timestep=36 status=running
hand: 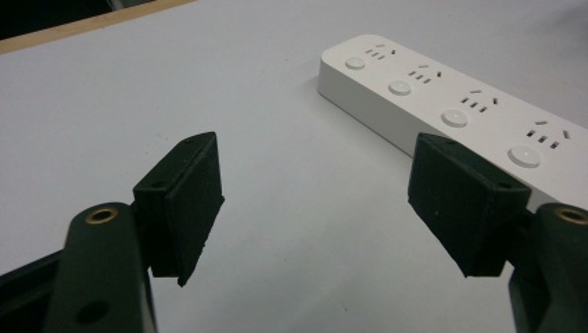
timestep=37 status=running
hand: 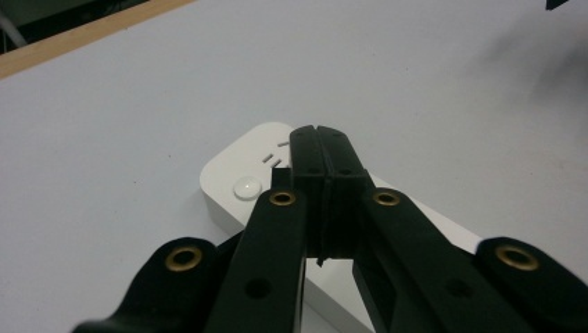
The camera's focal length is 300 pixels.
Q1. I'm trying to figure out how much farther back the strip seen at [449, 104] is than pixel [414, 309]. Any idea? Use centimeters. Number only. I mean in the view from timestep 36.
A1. 5.5

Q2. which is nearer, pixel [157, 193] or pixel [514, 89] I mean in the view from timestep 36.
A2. pixel [157, 193]

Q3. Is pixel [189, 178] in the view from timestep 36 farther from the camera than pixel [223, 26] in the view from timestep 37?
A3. No

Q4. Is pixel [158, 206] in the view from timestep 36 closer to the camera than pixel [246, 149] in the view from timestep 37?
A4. Yes

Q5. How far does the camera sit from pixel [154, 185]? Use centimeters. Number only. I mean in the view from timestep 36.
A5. 7.4

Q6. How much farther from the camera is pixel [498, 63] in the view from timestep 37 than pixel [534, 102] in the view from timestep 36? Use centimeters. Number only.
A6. 4.7

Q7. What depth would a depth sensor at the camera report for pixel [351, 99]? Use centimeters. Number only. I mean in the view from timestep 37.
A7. 25.9

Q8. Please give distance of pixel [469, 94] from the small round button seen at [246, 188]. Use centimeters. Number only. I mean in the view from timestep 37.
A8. 21.6

